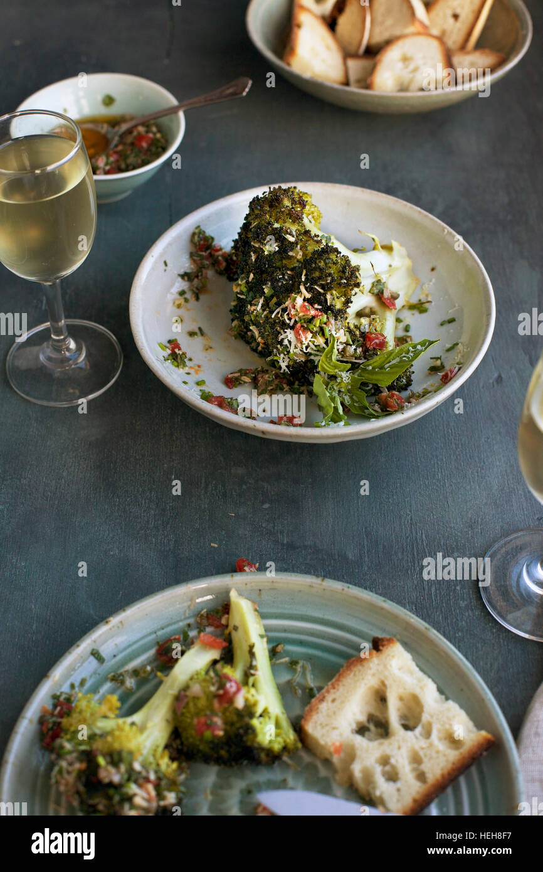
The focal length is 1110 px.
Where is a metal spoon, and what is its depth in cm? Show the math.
Pixel: (189, 104)
Opposite edges: (89, 145), (252, 83)
Size in the image = √((252 − 89)² + (145 − 83)²) = 174 px
True size ≈ 13.0 cm
Distance = focal length × true size ÷ size in the image = 1110 × 13.0 ÷ 174 = 82.9 cm
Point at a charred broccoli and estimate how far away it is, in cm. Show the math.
Pixel: (321, 304)
Opposite edges: (252, 200), (395, 409)
Size in the image = √((395 − 252)² + (409 − 200)²) = 253 px
True size ≈ 15.1 cm
Distance = focal length × true size ÷ size in the image = 1110 × 15.1 ÷ 253 = 66.2 cm
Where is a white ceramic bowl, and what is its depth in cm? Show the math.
Pixel: (344, 223)
Opposite edges: (130, 320), (491, 288)
Size in the image = √((491 − 130)² + (320 − 288)²) = 362 px
True size ≈ 23.0 cm
Distance = focal length × true size ÷ size in the image = 1110 × 23.0 ÷ 362 = 70.5 cm
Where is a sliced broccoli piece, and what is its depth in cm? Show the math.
Pixel: (118, 746)
Opposite edges: (64, 793), (218, 655)
Size in the image = √((218 − 64)² + (793 − 655)²) = 207 px
True size ≈ 9.5 cm
Distance = focal length × true size ÷ size in the image = 1110 × 9.5 ÷ 207 = 50.9 cm
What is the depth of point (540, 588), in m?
0.608
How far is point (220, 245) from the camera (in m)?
0.731
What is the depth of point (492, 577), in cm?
61.2
